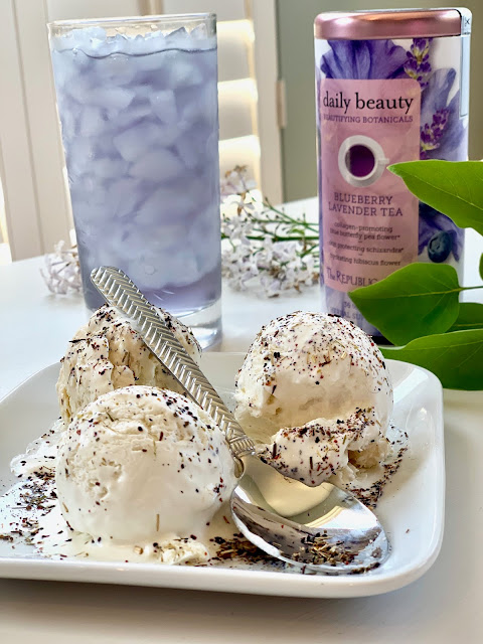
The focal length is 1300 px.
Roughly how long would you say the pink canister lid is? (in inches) 2.8 inches.
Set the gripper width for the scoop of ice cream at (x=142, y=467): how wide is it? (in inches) 2.2 inches.
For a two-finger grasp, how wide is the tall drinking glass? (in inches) 2.8 inches.
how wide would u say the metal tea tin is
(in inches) 2.7 inches.
